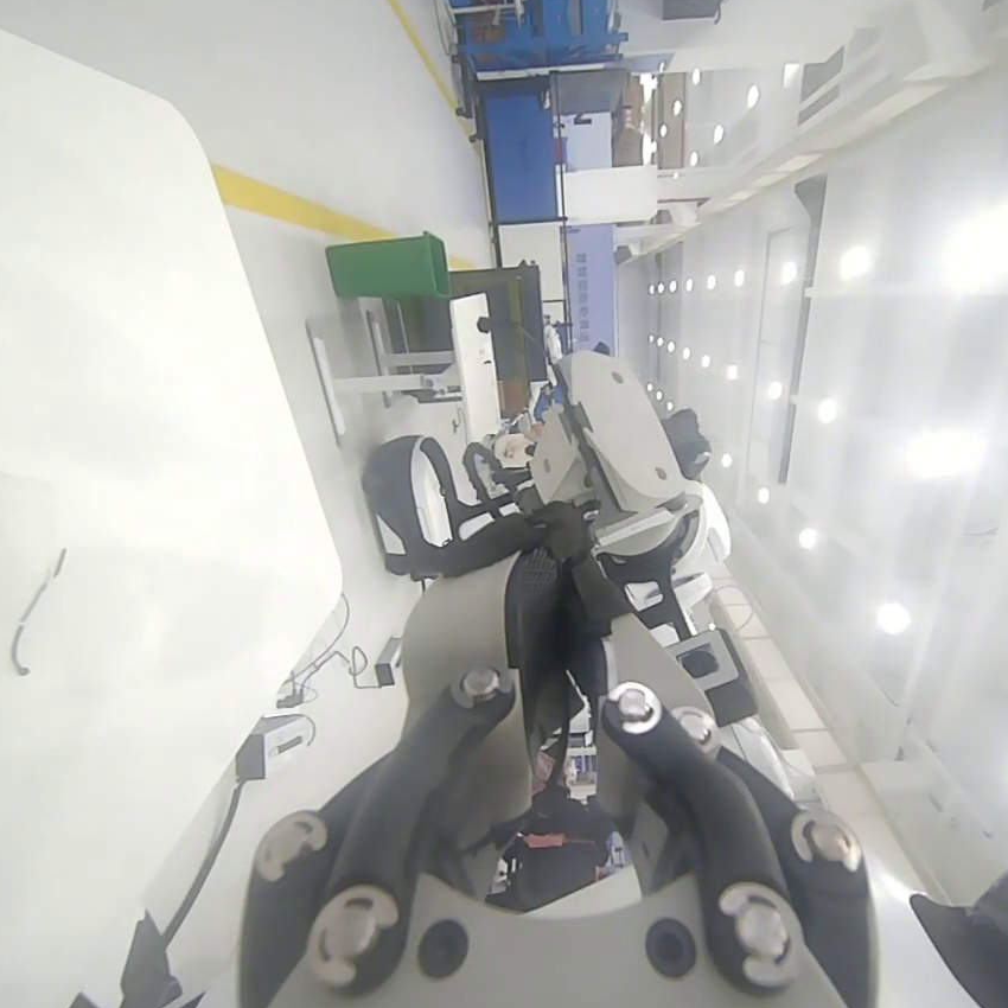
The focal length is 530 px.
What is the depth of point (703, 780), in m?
0.08
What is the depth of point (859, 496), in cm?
529.8
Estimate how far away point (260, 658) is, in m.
0.61
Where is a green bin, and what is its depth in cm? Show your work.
Position in the image: (376, 268)
Opposite edges: (331, 279), (446, 264)
Apparent size = sqrt((446 - 331)^2 + (279 - 264)^2) = 116 px
Physical size: about 50.5 cm
Depth = focal length * physical size / apparent size = 530 * 50.5 / 116 = 230.7 cm
